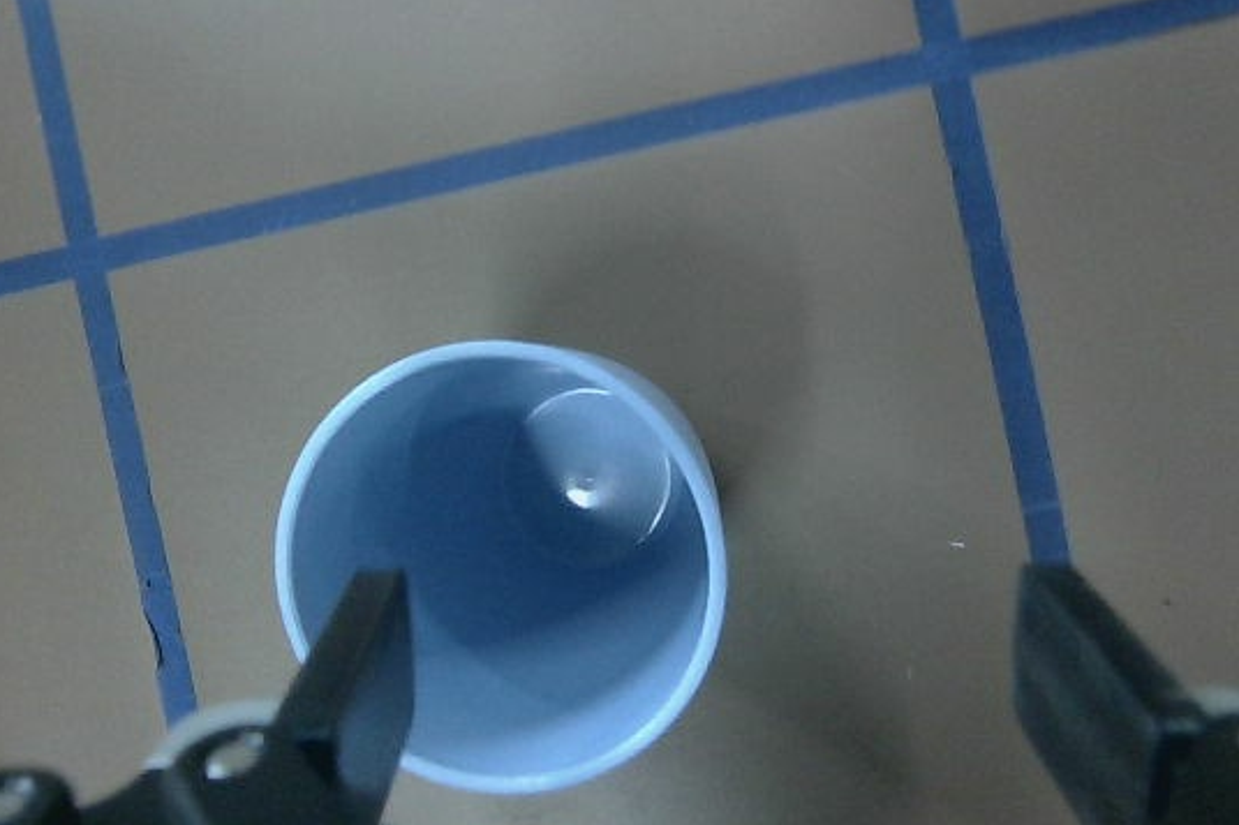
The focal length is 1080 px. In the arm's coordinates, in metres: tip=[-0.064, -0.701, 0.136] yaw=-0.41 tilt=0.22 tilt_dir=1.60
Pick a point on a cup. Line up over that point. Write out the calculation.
Cup: pixel (530, 479)
Going straight down, the gripper lands at: (734, 488)
Gap right in the image ≈ -0.054 m
Gap up in the image ≈ 0.002 m
Image right, in the arm's axes = (cos(yaw), sin(yaw)) = (cos(-0.41), sin(-0.41)) = (0.917, -0.399)
Image up, in the arm's axes = (-sin(yaw), cos(yaw)) = (0.399, 0.917)
Move = gap right · image right + gap up · image up = -0.054 · (0.917, -0.399) + 0.002 · (0.399, 0.917) = (-0.049, 0.023) m
New position = tip + move = (-0.064, -0.701) + (-0.049, 0.023) = (-0.113, -0.678) m
Distance to move = √((-0.049)² + 0.023²) = 0.054 m
Lined up before the move (within 0.02 m)? 0.054 ≥ 0.02, so no
